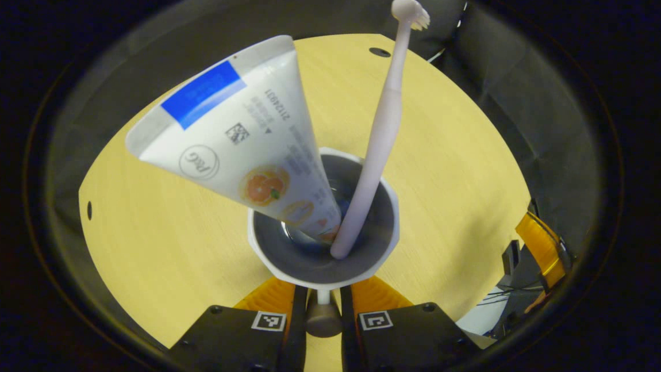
* **pixel (x=356, y=89) distance from viewpoint:** 25.9 cm
* **farther object (pixel (x=203, y=222) | pixel (x=253, y=298)):** pixel (x=203, y=222)
* **depth reading for pixel (x=221, y=203):** 18.8 cm
* **depth at pixel (x=445, y=263):** 19.9 cm
* **distance camera to pixel (x=214, y=255):** 17.3 cm
